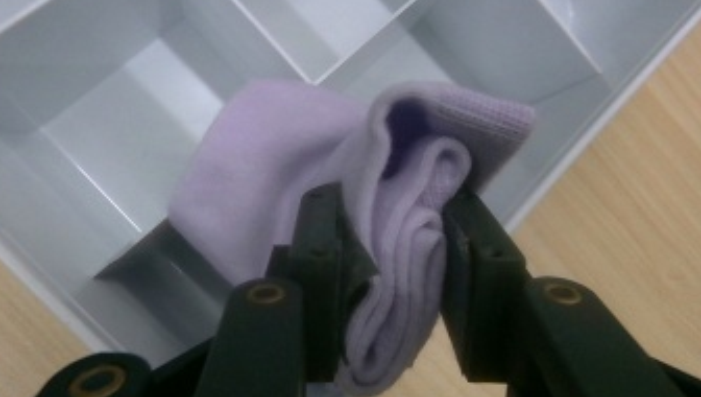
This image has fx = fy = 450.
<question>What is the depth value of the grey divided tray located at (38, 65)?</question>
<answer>13.2 centimeters</answer>
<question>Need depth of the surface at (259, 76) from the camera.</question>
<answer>15.6 centimeters</answer>
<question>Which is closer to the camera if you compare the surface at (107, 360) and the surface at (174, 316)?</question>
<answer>the surface at (107, 360)</answer>
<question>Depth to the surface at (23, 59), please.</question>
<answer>12.6 centimeters</answer>
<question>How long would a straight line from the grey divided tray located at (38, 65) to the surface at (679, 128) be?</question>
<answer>27.4 centimeters</answer>
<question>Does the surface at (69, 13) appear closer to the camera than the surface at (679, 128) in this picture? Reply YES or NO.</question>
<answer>YES</answer>
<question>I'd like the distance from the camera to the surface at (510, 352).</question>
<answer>7.6 centimeters</answer>
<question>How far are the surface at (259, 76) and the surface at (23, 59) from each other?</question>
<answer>6.9 centimeters</answer>
